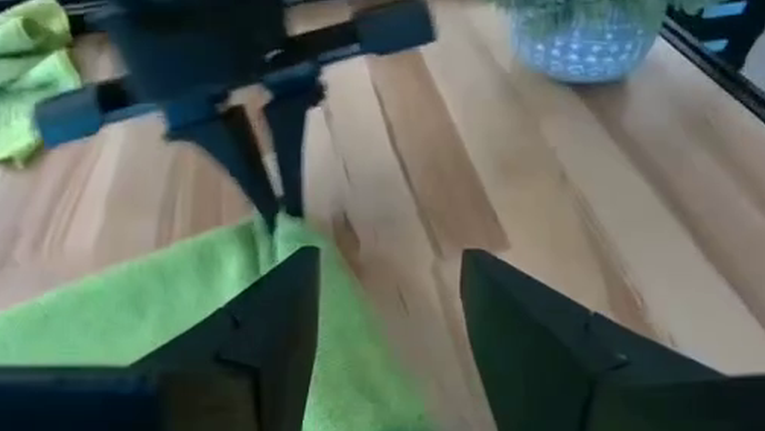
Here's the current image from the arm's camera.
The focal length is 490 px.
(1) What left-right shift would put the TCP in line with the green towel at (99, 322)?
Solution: 4.8 inches left
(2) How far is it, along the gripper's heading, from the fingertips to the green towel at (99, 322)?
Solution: 3.2 inches
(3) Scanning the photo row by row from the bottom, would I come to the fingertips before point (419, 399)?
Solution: no
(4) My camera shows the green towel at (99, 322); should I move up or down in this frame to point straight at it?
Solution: down
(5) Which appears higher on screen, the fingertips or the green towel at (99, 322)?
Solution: the fingertips
